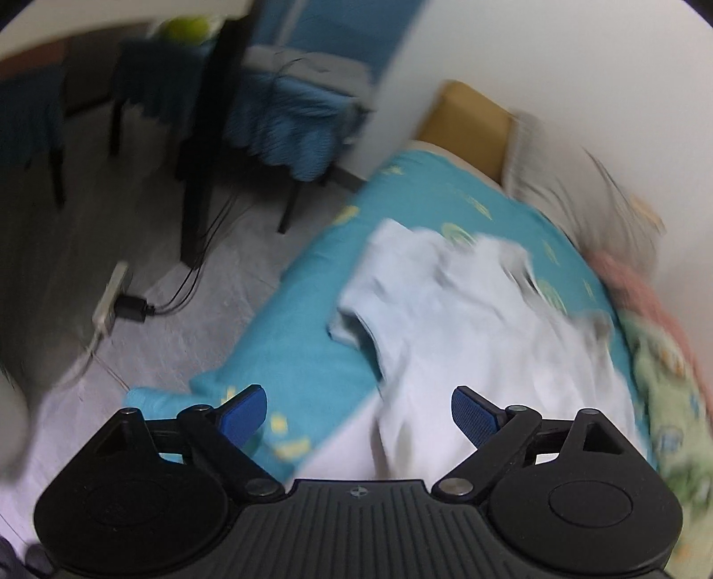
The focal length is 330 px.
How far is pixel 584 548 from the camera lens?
0.115ft

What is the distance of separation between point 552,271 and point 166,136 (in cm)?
130.1

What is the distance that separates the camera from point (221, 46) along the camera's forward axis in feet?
1.13

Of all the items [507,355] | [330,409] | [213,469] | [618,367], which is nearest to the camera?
[213,469]

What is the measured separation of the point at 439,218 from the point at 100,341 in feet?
2.25

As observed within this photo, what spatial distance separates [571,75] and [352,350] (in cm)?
108.3

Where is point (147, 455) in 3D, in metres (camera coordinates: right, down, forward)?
(-0.050, 0.034, 0.061)

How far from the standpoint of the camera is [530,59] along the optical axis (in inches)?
27.26

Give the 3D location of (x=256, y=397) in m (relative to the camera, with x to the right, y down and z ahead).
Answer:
(-0.041, 0.034, 0.123)

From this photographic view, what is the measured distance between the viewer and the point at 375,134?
1.03 meters

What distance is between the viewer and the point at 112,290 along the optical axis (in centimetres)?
53.8

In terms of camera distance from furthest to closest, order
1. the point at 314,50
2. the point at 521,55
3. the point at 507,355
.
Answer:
the point at 314,50
the point at 521,55
the point at 507,355

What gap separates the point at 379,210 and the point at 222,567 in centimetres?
46.4

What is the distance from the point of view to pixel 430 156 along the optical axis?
678 millimetres

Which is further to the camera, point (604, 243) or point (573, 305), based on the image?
point (604, 243)

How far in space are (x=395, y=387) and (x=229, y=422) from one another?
0.17 metres

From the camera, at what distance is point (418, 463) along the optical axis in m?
0.23

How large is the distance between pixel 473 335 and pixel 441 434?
0.13 meters

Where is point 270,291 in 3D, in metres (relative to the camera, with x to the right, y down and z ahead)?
(-0.217, -0.045, 0.788)

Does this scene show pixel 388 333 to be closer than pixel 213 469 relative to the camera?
No

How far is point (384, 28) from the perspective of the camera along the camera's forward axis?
738 millimetres

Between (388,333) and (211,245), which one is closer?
(388,333)

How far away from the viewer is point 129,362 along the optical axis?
0.53m
